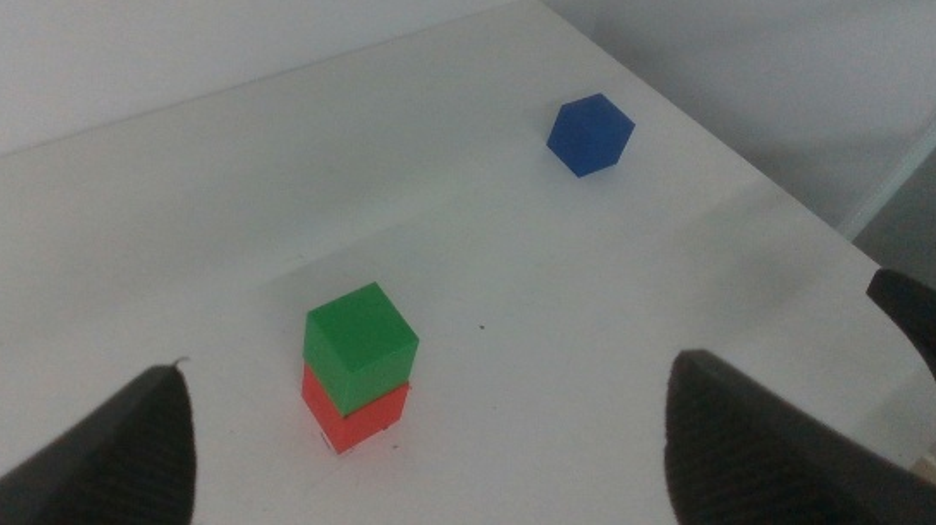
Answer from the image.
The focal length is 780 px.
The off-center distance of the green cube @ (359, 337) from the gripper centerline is 2.9cm to the left.
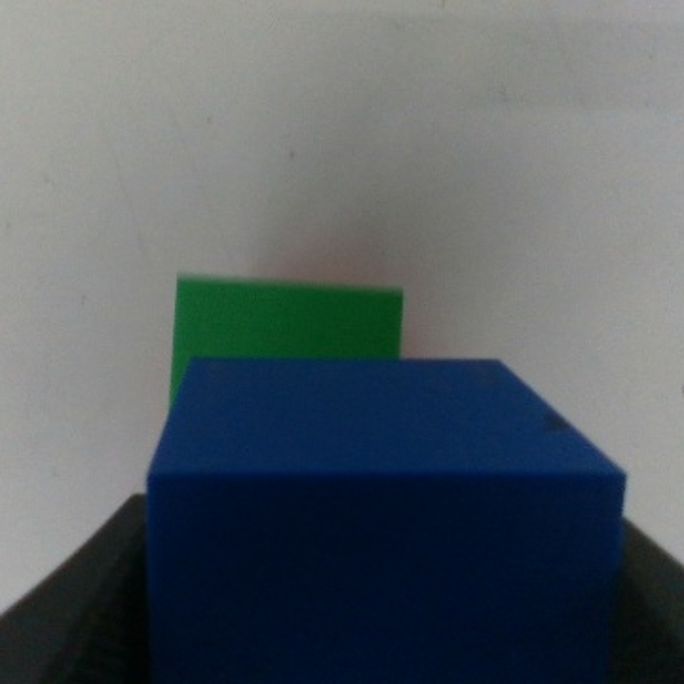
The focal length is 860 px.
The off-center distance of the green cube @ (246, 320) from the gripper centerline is 2.1cm to the left.
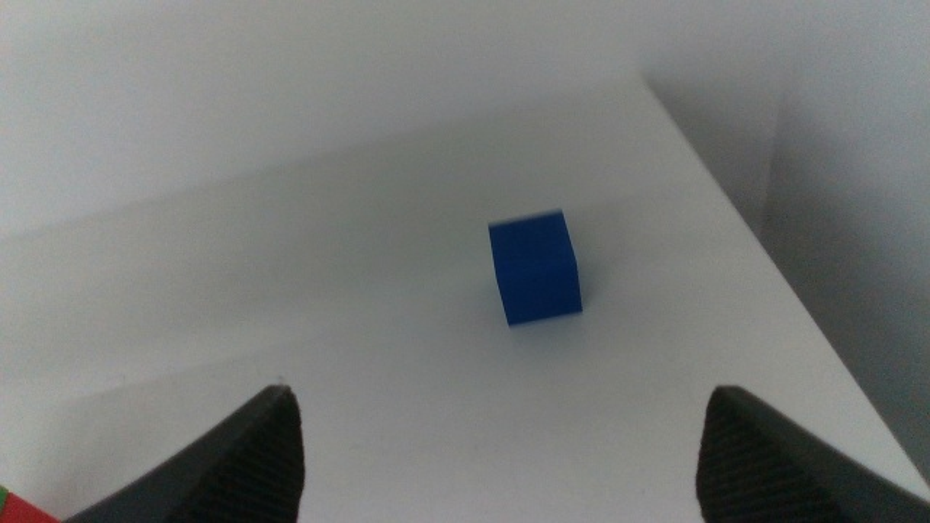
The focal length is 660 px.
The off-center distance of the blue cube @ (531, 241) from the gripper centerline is 3.4cm to the right.
